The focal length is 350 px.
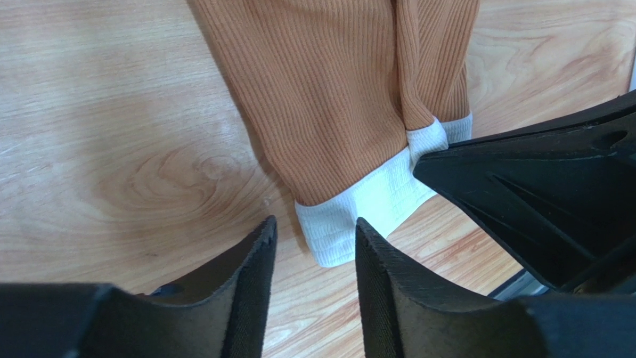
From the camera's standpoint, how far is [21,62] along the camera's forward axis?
0.316 ft

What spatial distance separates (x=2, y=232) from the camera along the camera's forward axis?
0.338 feet

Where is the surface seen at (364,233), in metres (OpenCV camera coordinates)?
(0.017, 0.020, 0.125)

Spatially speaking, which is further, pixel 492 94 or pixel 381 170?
pixel 492 94

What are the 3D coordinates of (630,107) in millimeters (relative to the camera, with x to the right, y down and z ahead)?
(107, -24, 117)

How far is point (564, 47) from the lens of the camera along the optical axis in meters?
0.25

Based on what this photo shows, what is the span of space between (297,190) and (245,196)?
0.02 metres

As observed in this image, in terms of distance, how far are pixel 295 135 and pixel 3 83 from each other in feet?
0.30

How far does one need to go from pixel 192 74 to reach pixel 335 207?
79 mm

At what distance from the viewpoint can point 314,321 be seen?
0.18 meters

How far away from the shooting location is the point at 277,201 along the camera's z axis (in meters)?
0.15

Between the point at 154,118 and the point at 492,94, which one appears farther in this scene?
the point at 492,94

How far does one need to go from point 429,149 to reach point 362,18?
0.07 m

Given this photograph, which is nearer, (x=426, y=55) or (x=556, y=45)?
(x=426, y=55)

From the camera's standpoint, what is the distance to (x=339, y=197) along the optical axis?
6.01 inches

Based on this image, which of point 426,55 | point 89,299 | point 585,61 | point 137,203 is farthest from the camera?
point 585,61

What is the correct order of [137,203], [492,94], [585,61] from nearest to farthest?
[137,203] < [492,94] < [585,61]

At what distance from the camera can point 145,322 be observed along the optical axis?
0.137ft

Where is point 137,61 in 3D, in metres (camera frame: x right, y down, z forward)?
(-0.058, -0.038, 0.111)

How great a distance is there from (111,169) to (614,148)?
0.16 metres

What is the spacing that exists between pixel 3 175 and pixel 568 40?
0.33 m

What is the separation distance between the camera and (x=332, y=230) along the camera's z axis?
158 mm

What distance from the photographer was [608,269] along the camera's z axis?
0.395 ft
